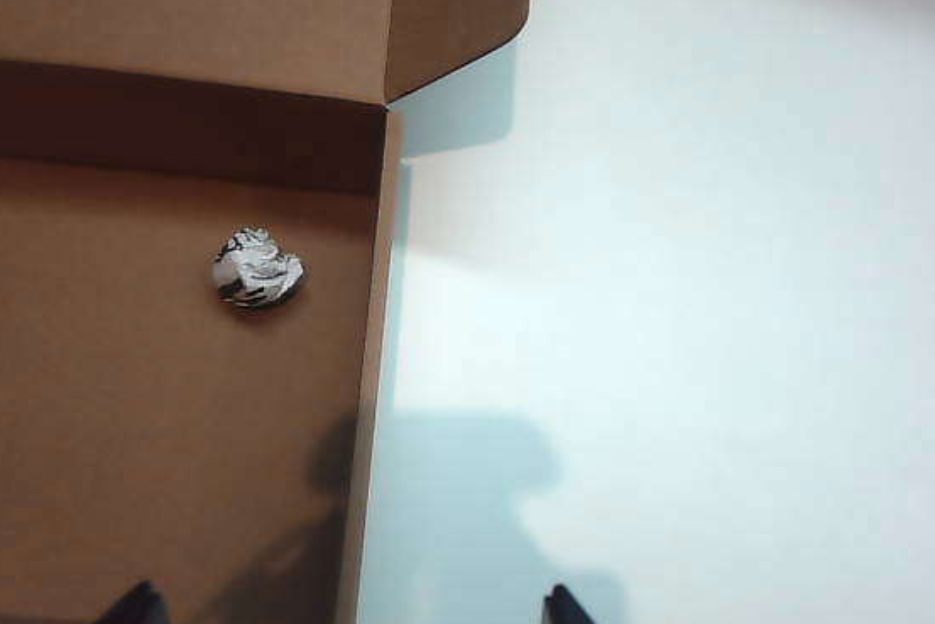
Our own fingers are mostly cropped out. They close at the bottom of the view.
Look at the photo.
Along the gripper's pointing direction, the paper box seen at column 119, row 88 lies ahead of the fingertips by 212 mm.
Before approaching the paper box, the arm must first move 106 mm left and 7 mm up.
